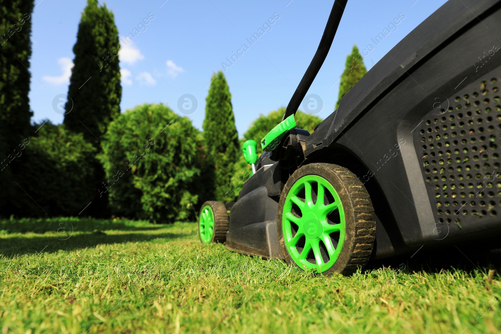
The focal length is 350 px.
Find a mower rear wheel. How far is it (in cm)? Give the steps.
Pixel: (325, 220)
Edge pixels: (312, 163), (338, 272)
Size in the image = sqrt((338 - 312)^2 + (272 - 163)^2) = 112 px
Real size ≈ 19.3 cm
Distance = focal length * real size / size in the image = 350 * 19.3 / 112 = 60.3 cm
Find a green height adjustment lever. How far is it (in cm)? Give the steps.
Pixel: (277, 133)
Edge pixels: (263, 150), (293, 115)
Size in the image = sqrt((293 - 263)^2 + (150 - 115)^2) = 46 px
Real size ≈ 9.5 cm
Distance = focal length * real size / size in the image = 350 * 9.5 / 46 = 72.3 cm
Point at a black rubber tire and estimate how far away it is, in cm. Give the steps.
Pixel: (353, 216)
Edge pixels: (317, 163), (363, 267)
Size in the image = sqrt((363 - 317)^2 + (267 - 163)^2) = 114 px
Real size ≈ 17.7 cm
Distance = focal length * real size / size in the image = 350 * 17.7 / 114 = 54.3 cm
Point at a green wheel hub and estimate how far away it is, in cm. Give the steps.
Pixel: (313, 223)
Edge pixels: (311, 175), (317, 272)
Size in the image = sqrt((317 - 311)^2 + (272 - 175)^2) = 97 px
Real size ≈ 17.4 cm
Distance = focal length * real size / size in the image = 350 * 17.4 / 97 = 62.8 cm
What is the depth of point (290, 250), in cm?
67.1
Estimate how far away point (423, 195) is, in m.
0.485
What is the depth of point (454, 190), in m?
0.458
